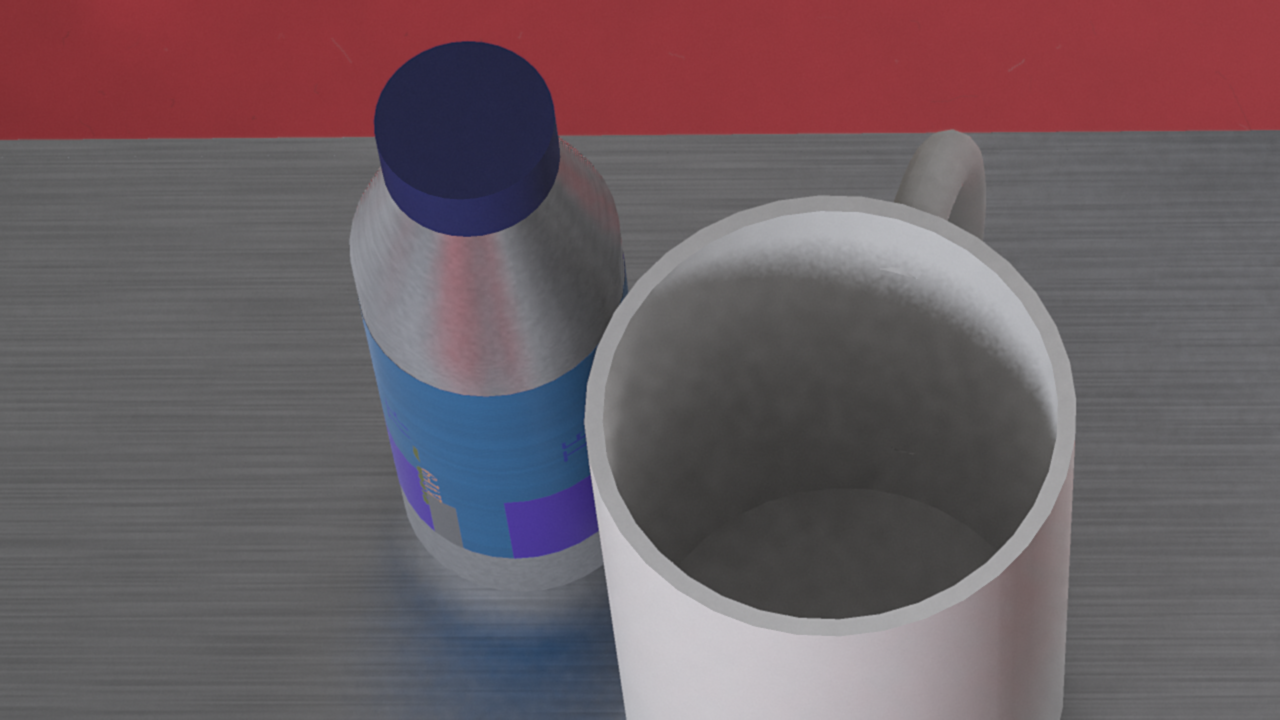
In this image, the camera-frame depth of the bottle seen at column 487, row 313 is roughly 87.8 cm.
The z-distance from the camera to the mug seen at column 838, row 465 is 96.4 cm.
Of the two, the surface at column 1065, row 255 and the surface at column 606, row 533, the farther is the surface at column 1065, row 255.
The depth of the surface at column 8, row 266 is 100.8 cm.
